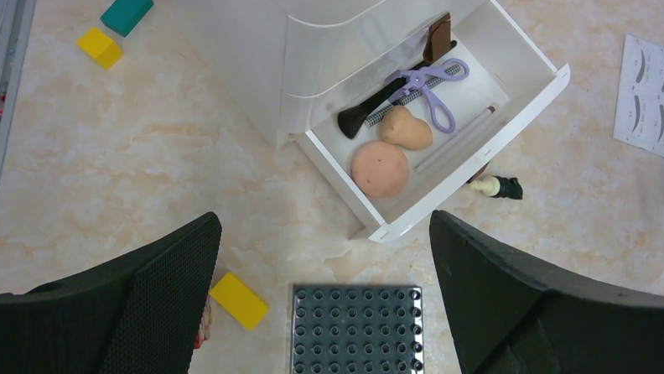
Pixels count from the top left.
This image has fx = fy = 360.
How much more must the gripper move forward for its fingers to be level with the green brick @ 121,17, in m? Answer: Approx. 0.273 metres.
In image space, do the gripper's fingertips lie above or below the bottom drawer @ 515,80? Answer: Below.
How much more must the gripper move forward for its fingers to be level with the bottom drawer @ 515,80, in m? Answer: Approx. 0.250 metres.
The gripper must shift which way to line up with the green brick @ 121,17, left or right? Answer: Left.
